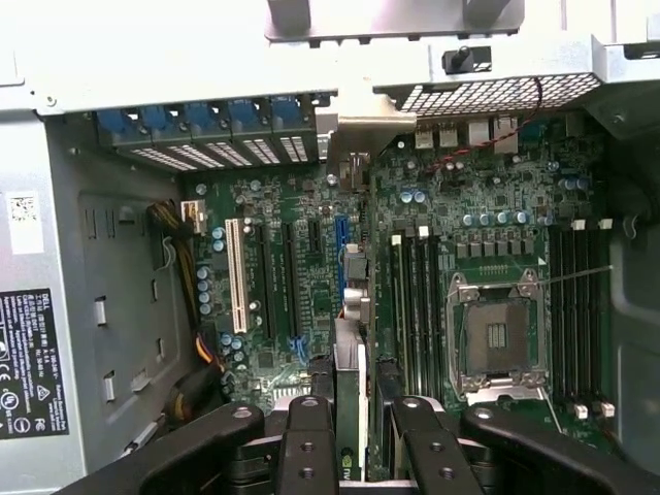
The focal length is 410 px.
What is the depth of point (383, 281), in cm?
31.4
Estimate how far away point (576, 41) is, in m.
0.16
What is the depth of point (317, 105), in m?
0.20
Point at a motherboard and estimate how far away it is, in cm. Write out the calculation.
Position in the image: (461, 262)
Opposite edges: (204, 329), (607, 273)
Size in pixels = √((607 - 204)² + (329 - 273)²) = 407 px
True size ≈ 31.4 cm
Distance from the camera = focal length · true size / size in pixels = 410 · 31.4 / 407 = 31.6 cm
